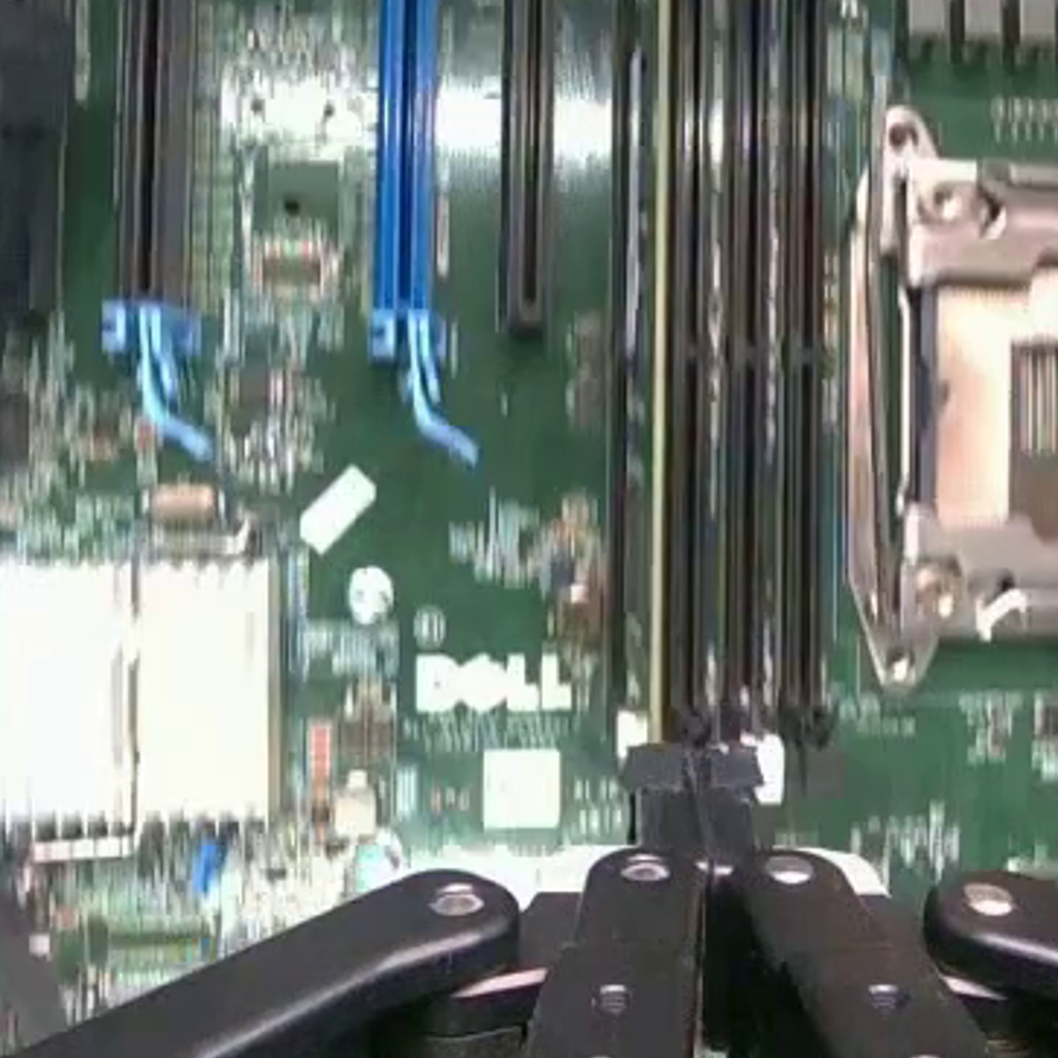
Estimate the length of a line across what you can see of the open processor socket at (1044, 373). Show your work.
Real size ≈ 8.4 cm
Edges: (1040, 167), (1050, 636)
Size in the image = √((1050 − 1040)² + (636 − 167)²) = 469 px
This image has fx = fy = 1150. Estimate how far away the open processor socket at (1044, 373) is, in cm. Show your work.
Distance from the camera = focal length × real size / size in the image = 1150 × 8.4 / 469 = 20.6 cm
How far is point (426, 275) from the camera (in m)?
0.191
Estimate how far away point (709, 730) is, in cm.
19.2
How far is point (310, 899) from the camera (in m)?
0.191
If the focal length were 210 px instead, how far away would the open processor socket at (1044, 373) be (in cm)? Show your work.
Distance from the camera = focal length × real size / size in the image = 210 × 8.4 / 469 = 3.8 cm
